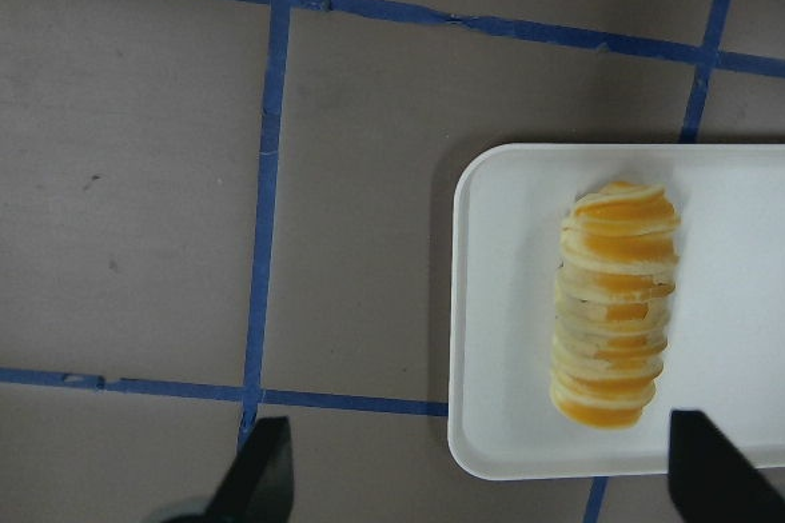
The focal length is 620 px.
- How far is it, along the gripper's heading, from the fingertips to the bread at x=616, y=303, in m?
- about 0.176 m
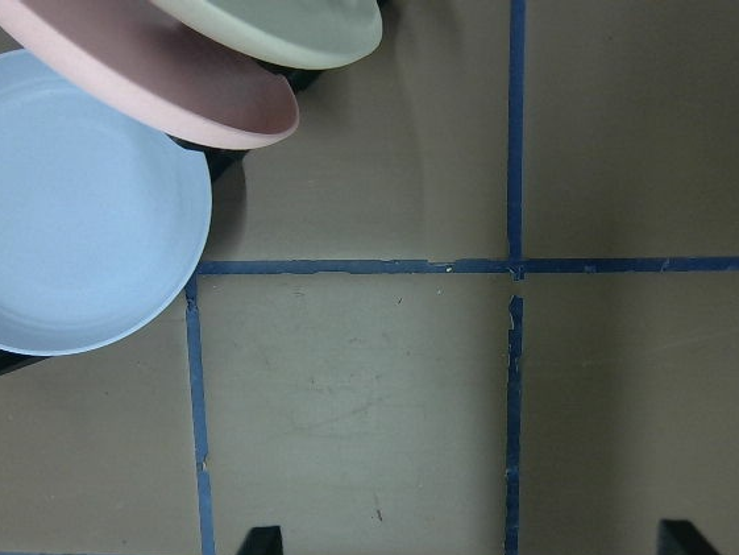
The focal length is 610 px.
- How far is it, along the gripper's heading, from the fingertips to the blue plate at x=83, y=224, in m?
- about 0.277 m
